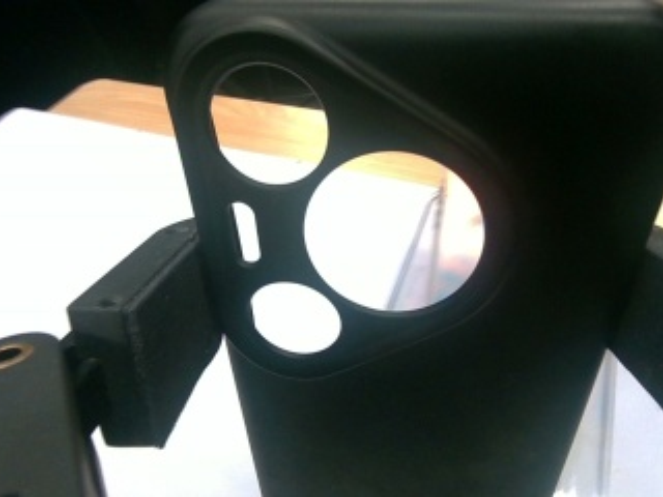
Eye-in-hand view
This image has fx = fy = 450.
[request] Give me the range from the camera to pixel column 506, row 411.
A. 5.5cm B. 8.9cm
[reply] B. 8.9cm
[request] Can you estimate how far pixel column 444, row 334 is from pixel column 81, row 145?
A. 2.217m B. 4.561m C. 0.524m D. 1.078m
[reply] C. 0.524m
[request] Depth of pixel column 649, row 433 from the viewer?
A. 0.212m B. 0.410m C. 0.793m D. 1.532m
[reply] A. 0.212m
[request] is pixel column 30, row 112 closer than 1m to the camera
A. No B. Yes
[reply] B. Yes
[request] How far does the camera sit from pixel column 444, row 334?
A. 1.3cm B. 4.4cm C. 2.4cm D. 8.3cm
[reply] D. 8.3cm
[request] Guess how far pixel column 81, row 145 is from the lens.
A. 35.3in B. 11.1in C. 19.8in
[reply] C. 19.8in
